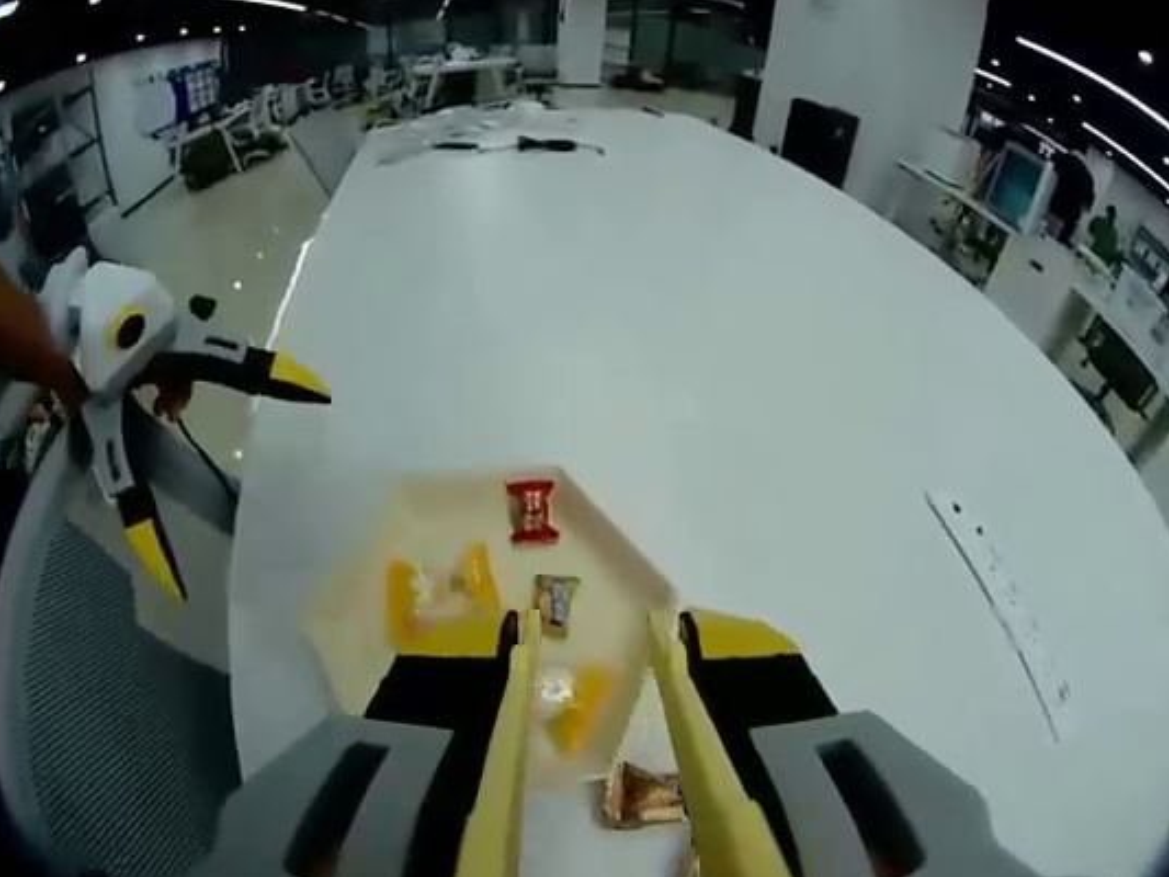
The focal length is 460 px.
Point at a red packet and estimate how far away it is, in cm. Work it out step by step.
Pixel: (531, 514)
Edges: (530, 482), (535, 543)
Size in the image = √((535 − 530)² + (543 − 482)²) = 61 px
Real size ≈ 4.1 cm
Distance from the camera = focal length × real size ÷ size in the image = 460 × 4.1 ÷ 61 = 30.9 cm
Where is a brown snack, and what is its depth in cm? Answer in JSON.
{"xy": [555, 590], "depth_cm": 26.4}
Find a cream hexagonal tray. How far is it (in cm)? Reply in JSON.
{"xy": [433, 514], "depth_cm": 30.0}
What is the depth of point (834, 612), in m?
0.274
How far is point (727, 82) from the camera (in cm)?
444.3
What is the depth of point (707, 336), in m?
0.481
